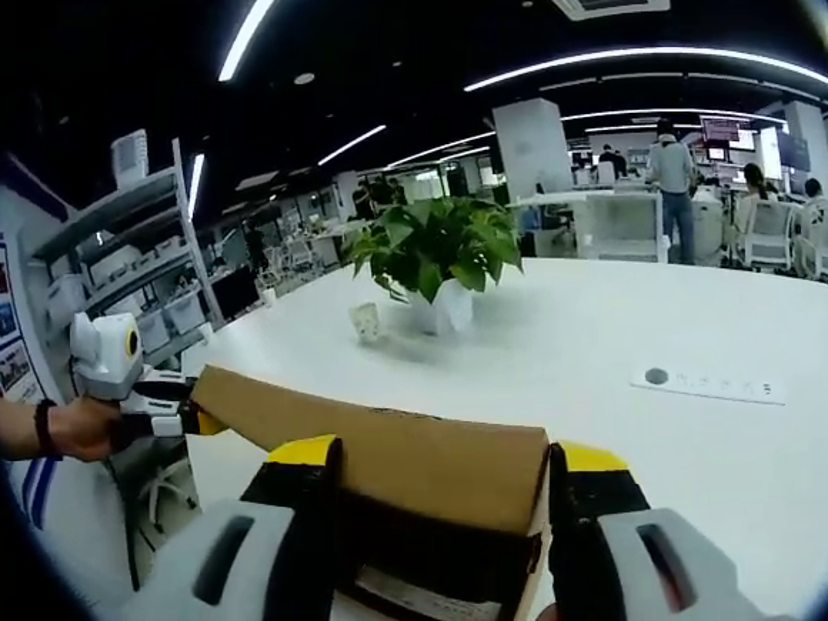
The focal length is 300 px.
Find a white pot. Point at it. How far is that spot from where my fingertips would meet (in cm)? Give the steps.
Where the fingertips would meet: at (468, 426), depth ≈ 12.8 cm
White pot: at (448, 314), depth ≈ 66.7 cm
Ahead = object depth - fingertip depth = 66.7 - 12.8 = 53.9 cm
Right of the fingertips ≈ 0.0 cm
Down from the fingertips ≈ -3.1 cm
Total distance = √(ahead² + right² + down²) = √(53.9² + 0.0² + (-3.1)²) = 54.0 cm
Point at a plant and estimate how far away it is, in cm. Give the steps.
Pixel: (423, 243)
Opposite edges: (421, 202), (440, 285)
Apparent size = √((440 - 421)² + (285 - 202)²) = 85 px
True size ≈ 15.7 cm
Depth = focal length × true size / apparent size = 300 × 15.7 / 85 = 55.4 cm
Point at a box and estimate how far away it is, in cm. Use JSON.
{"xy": [446, 498], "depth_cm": 8.5}
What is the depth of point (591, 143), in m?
5.243
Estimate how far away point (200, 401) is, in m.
0.188
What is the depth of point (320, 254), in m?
5.132
